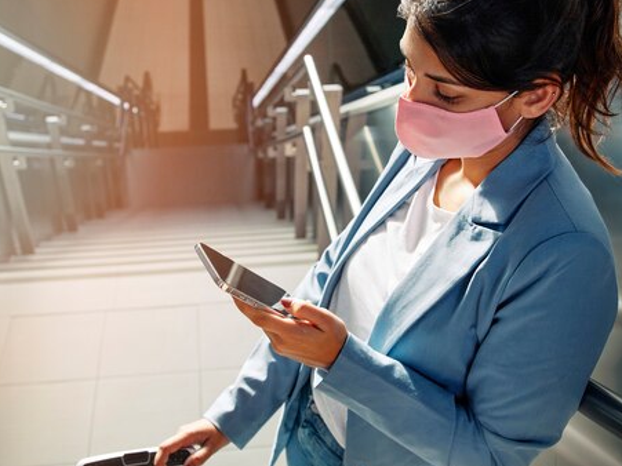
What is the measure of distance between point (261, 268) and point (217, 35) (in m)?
3.88

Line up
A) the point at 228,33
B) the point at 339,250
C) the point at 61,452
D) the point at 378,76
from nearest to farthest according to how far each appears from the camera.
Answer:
the point at 339,250 < the point at 61,452 < the point at 378,76 < the point at 228,33

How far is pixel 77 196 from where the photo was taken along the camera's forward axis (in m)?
6.70

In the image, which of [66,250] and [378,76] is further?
[378,76]

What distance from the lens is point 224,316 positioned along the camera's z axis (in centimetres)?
301

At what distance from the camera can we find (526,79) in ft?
2.55

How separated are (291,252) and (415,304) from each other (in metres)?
3.23

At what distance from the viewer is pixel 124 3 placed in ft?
17.5

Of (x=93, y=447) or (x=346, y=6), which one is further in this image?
(x=346, y=6)

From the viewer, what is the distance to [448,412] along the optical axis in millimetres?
776

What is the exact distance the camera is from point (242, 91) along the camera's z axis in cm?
687

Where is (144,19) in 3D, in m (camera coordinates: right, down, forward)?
(-1.62, -2.07, 5.62)

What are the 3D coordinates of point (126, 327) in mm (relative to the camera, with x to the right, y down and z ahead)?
(-950, 487, 2934)

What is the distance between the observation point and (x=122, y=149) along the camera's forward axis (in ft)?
24.0

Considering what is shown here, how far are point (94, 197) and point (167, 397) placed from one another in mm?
5302

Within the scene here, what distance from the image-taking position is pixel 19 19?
494 cm

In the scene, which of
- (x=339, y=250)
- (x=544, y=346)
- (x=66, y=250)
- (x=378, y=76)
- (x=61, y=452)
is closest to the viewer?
(x=544, y=346)

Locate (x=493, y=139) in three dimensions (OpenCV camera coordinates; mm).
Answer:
(282, -144, 884)

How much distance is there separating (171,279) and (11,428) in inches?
44.6

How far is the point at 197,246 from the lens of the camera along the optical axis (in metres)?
0.99

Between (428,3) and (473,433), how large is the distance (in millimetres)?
583

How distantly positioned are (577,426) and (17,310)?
2622mm

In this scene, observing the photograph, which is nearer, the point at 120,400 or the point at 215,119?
the point at 120,400
